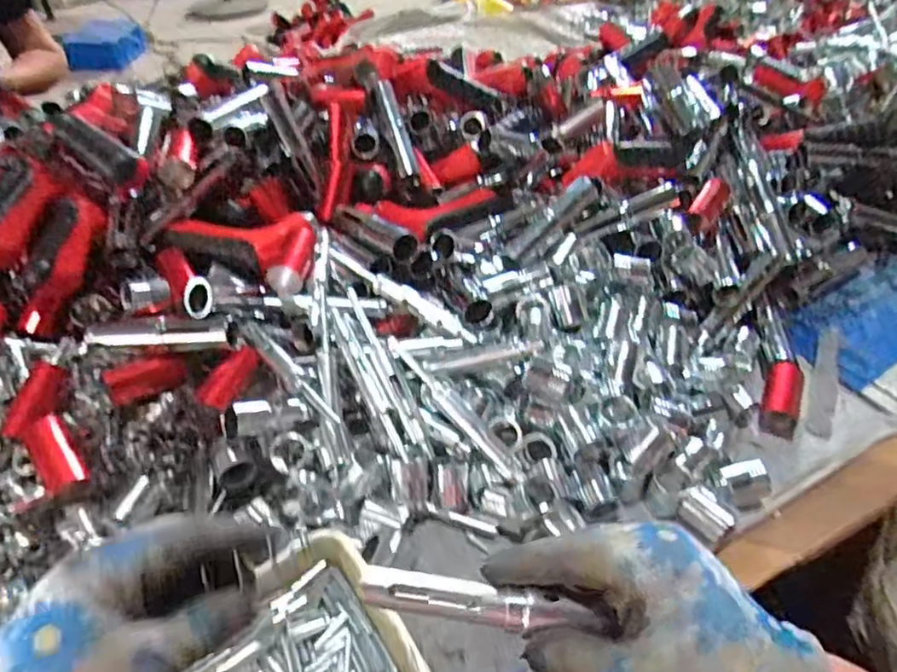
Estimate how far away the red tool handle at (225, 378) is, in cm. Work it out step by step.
Opposite edges: (254, 349), (207, 406)
Real size: about 6.1 cm
Size in the image = sqrt((254 - 207)^2 + (406 - 349)^2) = 74 px
Focal length: about 630 px
Distance from the camera = focal length * real size / size in the image = 630 * 6.1 / 74 = 51.9 cm
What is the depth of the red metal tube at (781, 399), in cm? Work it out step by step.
Opposite edges: (789, 360), (774, 436)
Real size: about 6.7 cm
Size in the image = sqrt((789 - 774)^2 + (436 - 360)^2) = 77 px
Distance from the camera = focal length * real size / size in the image = 630 * 6.7 / 77 = 54.8 cm
